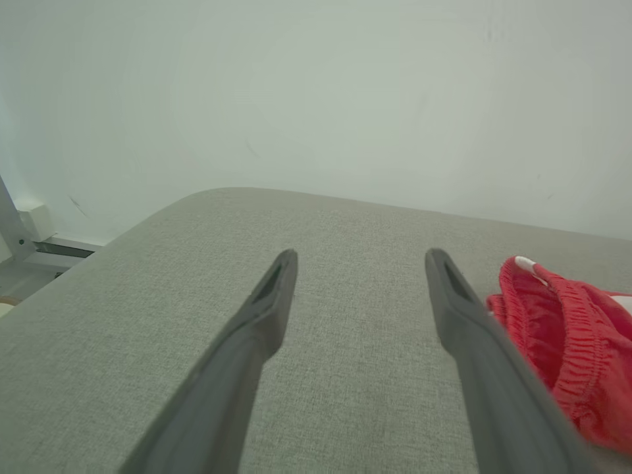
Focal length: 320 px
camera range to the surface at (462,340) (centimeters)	7.3
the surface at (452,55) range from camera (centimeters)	49.6
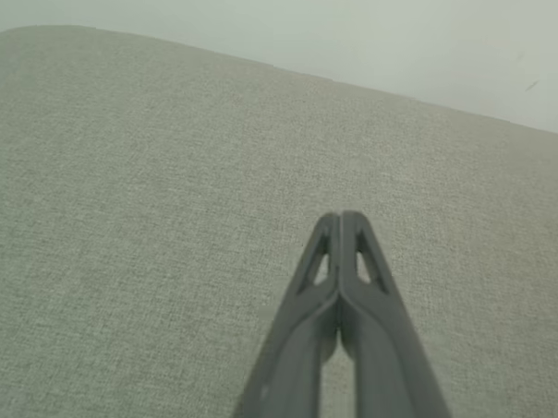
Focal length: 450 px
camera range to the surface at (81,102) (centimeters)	33.7
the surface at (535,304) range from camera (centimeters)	23.1
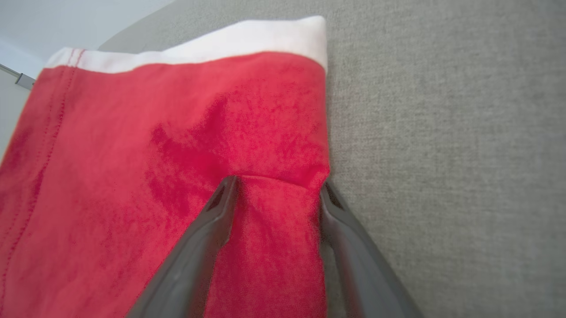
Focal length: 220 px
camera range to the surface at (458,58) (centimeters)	8.6
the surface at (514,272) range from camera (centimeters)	6.3
